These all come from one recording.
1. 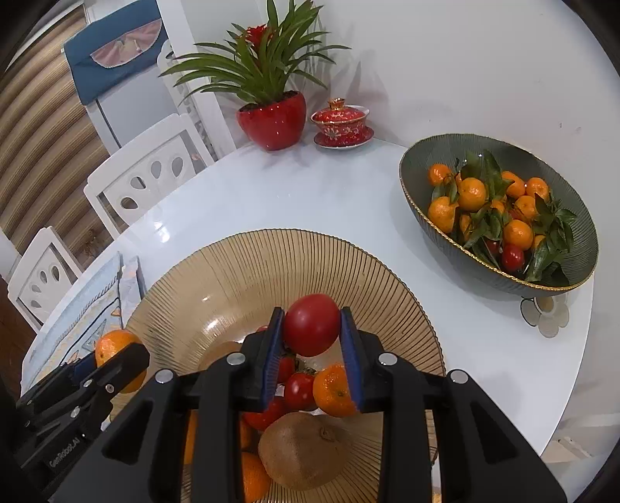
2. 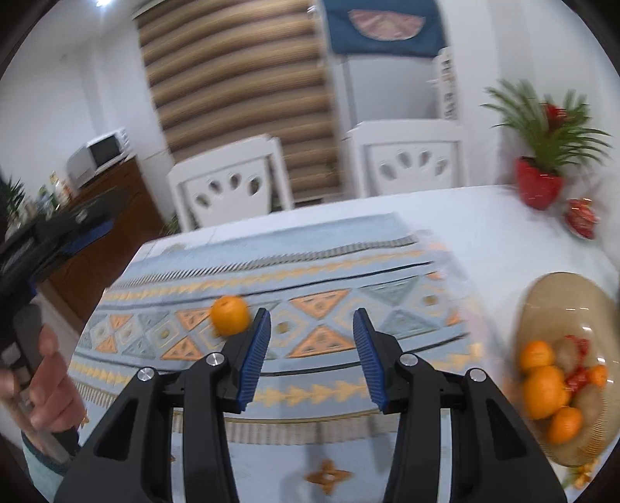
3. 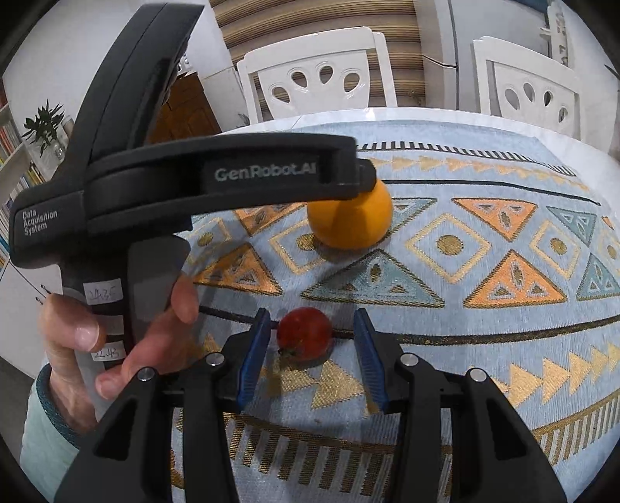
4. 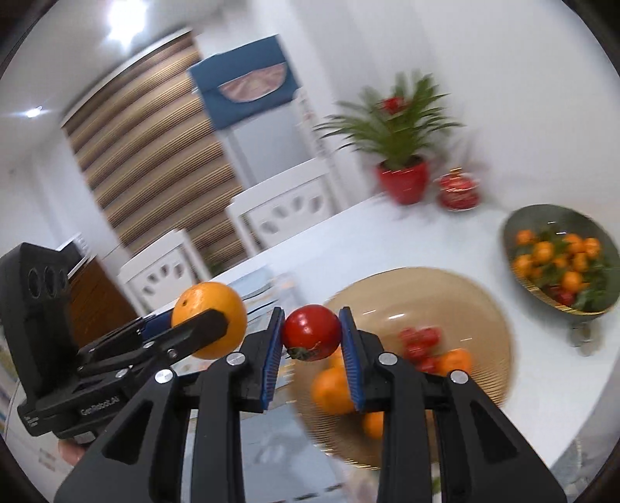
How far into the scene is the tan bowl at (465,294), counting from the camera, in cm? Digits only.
27.0

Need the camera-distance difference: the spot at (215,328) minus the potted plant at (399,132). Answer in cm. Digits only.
-36.8

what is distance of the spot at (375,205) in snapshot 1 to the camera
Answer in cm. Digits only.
32.0

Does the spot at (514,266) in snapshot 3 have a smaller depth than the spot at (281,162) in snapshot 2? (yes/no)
yes

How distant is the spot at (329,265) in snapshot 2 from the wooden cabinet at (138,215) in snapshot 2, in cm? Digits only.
169.4

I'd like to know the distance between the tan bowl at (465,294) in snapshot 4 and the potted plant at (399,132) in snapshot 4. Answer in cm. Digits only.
41.7

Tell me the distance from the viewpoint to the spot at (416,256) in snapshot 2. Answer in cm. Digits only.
35.2

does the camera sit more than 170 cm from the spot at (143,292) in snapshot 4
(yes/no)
no

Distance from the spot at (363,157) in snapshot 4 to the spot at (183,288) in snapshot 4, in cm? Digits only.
78.6

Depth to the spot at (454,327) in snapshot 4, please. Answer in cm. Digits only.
27.5

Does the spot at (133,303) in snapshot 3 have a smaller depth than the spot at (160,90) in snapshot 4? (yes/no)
yes

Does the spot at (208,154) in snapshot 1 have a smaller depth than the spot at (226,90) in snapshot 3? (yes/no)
yes

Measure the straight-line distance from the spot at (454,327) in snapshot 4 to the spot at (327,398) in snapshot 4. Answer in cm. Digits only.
19.5

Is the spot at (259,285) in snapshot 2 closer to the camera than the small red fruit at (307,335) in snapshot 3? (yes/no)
no

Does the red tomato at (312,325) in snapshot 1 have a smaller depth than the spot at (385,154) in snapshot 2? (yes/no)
yes

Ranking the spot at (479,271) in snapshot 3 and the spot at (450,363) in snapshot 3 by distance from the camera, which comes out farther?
spot at (479,271) in snapshot 3

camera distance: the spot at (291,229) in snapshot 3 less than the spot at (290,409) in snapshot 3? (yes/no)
no

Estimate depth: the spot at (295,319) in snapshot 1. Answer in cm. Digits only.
10.9

